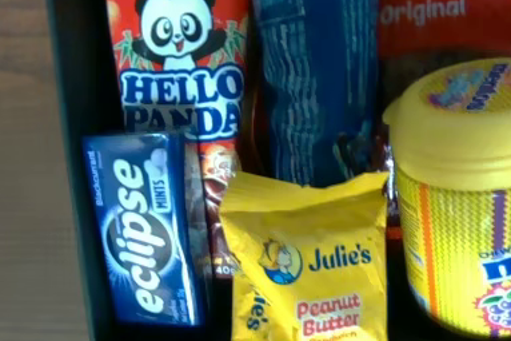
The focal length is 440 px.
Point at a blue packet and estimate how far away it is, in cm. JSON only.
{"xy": [143, 163], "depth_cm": 15.0}
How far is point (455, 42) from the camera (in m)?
0.156
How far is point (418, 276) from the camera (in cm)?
16.0
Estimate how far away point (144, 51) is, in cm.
16.4
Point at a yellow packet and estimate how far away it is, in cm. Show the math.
Location: (303, 233)
Opposite edges: (234, 315), (386, 312)
Apparent size = √((386 - 234)² + (315 - 312)²) = 152 px
Real size ≈ 4.9 cm
Distance = focal length · real size / apparent size = 440 · 4.9 / 152 = 14.2 cm
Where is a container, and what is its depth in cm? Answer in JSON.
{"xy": [486, 122], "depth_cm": 11.9}
